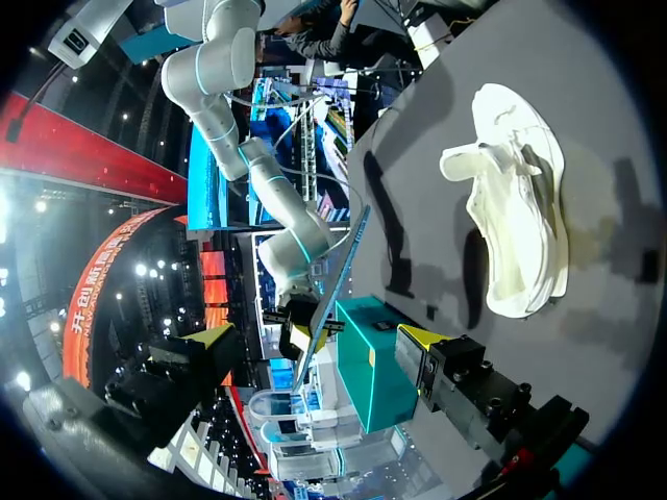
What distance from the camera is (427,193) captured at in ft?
1.423

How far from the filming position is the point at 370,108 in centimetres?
221.2

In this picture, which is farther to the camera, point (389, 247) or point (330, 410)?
point (330, 410)

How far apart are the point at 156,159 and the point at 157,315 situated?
3888 mm

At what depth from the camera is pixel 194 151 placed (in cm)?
210.8

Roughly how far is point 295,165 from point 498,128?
8.432 feet

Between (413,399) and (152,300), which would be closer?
(413,399)

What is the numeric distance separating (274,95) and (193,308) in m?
6.115

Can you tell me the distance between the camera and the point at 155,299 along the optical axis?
13.767 feet

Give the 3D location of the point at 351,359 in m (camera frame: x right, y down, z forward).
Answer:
(0.100, 0.441, 0.800)

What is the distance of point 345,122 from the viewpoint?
232.8 cm

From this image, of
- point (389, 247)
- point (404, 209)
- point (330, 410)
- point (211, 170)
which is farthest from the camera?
point (330, 410)

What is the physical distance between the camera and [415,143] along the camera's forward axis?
1.476 feet

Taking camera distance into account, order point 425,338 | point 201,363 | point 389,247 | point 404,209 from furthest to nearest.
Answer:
point 389,247 > point 404,209 > point 425,338 > point 201,363

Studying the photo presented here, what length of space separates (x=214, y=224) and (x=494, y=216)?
8.142 feet

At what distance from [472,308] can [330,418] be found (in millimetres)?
5739

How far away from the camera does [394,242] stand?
611mm

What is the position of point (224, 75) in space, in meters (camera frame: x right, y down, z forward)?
(-0.181, -0.308, 0.268)

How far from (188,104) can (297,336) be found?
48.0cm

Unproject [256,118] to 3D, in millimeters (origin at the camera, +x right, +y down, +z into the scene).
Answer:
(-819, -1541, 2172)

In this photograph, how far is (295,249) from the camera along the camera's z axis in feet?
1.646

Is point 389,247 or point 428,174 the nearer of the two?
point 428,174

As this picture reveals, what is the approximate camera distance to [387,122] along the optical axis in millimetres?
563
